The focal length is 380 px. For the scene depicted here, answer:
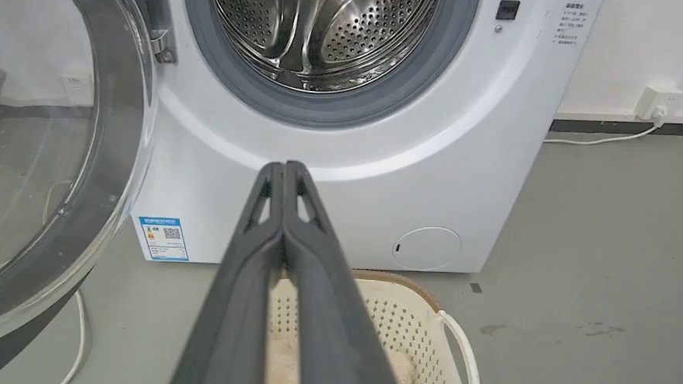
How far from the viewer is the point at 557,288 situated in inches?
30.32

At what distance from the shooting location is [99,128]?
329mm

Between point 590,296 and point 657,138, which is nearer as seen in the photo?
point 590,296

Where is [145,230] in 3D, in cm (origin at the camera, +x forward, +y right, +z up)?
(62.1, -33.3, -6.8)

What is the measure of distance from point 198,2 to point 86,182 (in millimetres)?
241

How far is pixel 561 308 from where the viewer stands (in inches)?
29.02

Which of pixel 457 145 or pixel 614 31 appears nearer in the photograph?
pixel 457 145

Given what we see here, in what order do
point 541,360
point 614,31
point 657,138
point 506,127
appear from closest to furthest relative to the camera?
point 506,127 → point 541,360 → point 614,31 → point 657,138

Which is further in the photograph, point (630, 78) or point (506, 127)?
point (630, 78)

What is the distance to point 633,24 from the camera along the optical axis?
1.002 m

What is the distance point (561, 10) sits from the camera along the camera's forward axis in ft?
1.417

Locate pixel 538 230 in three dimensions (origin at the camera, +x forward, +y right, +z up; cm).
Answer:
(88.3, 42.0, -8.1)

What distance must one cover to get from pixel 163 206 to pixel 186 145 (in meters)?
0.133

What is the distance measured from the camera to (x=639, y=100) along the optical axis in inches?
45.50

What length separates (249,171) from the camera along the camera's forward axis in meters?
0.552

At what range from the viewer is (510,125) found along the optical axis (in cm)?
52.8

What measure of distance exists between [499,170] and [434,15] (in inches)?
9.69

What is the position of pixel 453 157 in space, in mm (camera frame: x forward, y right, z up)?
(558, 156, 49)

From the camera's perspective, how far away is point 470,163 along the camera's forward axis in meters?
0.567

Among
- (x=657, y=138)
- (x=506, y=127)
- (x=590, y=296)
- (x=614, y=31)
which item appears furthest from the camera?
(x=657, y=138)

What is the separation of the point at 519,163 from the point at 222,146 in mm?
425

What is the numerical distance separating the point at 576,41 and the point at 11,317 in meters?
0.603

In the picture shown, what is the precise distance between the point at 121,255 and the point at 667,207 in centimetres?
122.8
